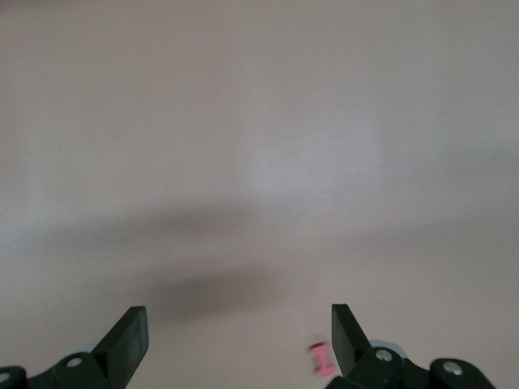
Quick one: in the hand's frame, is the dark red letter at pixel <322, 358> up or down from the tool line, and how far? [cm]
12.2 down
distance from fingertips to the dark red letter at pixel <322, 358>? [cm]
19.8
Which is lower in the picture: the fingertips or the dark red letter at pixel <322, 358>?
the dark red letter at pixel <322, 358>
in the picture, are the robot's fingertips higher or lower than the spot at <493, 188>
lower
